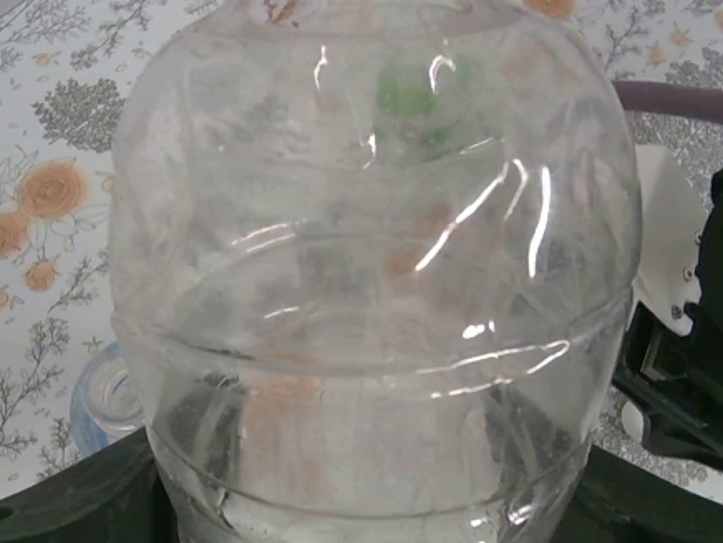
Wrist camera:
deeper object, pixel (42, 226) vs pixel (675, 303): pixel (42, 226)
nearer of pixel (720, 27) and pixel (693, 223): pixel (693, 223)
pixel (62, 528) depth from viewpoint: 6.3 cm
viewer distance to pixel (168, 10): 47.6 cm
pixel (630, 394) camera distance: 28.9 cm
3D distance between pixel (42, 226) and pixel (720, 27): 52.2 cm
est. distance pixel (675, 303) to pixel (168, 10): 39.5 cm
